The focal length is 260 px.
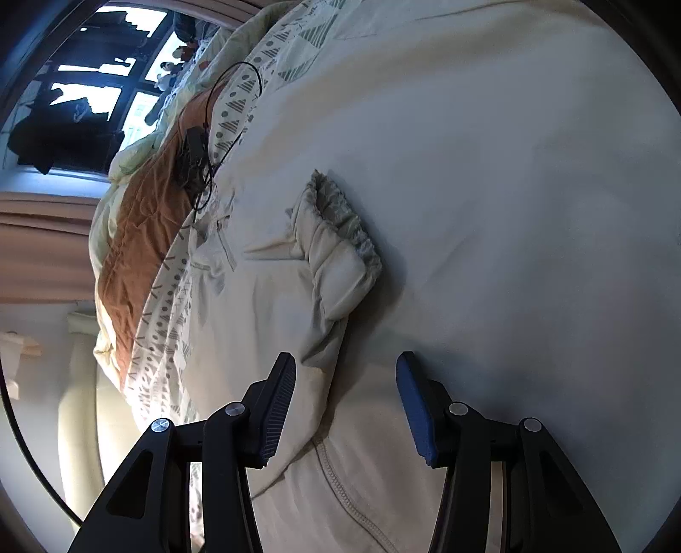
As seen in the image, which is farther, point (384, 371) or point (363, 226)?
point (363, 226)

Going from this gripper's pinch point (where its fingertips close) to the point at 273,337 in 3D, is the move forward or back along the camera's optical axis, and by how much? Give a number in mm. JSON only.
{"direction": "forward", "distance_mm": 69}

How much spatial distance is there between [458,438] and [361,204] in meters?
0.131

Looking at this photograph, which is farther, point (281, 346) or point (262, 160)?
point (262, 160)

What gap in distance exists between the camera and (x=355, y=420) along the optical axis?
13.7 centimetres

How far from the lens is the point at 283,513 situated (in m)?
0.184

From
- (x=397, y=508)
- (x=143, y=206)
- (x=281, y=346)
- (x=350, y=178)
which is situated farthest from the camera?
(x=143, y=206)

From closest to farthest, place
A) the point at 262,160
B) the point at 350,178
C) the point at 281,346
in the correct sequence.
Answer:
the point at 350,178
the point at 281,346
the point at 262,160

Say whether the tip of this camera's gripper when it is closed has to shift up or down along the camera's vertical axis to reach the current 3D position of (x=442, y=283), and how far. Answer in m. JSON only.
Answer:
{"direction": "up", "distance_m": 0.040}

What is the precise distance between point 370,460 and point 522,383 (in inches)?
3.65

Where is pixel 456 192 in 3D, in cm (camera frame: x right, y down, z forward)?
(5.1, -4.5, 10.6)

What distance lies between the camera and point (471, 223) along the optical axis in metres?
0.099

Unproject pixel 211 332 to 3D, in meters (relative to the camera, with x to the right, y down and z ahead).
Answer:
(-0.188, 0.058, 0.335)

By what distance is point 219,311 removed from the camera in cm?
31.5

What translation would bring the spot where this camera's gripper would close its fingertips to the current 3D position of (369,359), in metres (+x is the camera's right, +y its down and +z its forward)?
(0.012, -0.001, 0.005)

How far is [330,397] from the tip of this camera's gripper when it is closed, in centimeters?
3.8

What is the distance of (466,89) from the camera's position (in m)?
0.099

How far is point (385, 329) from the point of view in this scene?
129 mm

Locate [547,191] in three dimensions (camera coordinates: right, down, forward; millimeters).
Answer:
(80, -39, 74)

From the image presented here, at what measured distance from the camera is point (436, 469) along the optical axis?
9.5 centimetres

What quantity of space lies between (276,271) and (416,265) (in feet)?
0.402

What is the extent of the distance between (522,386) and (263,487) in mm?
268

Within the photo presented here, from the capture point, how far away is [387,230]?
0.439ft

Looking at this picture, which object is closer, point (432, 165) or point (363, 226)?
point (432, 165)

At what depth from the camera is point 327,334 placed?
144 millimetres

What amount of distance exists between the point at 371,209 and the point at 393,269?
1.58 inches

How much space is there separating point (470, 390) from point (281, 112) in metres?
0.312
